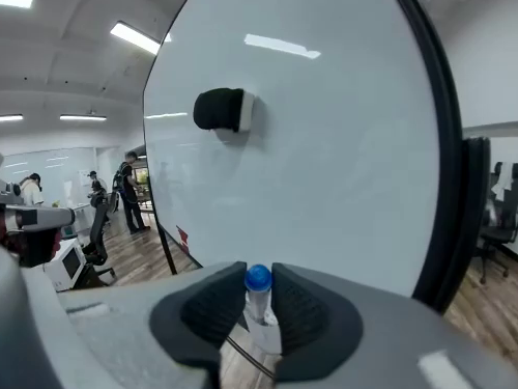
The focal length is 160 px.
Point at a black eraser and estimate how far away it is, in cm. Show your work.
Pixel: (222, 112)
Edges: (221, 130), (224, 87)
Size in the image = √((224 - 221)² + (130 - 87)²) = 43 px
Real size ≈ 5.6 cm
Depth = focal length · real size / size in the image = 160 · 5.6 / 43 = 20.8 cm
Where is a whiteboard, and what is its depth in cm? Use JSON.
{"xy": [332, 139], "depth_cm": 14.1}
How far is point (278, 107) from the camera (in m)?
0.174
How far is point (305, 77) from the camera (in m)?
0.143
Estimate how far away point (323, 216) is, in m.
0.161
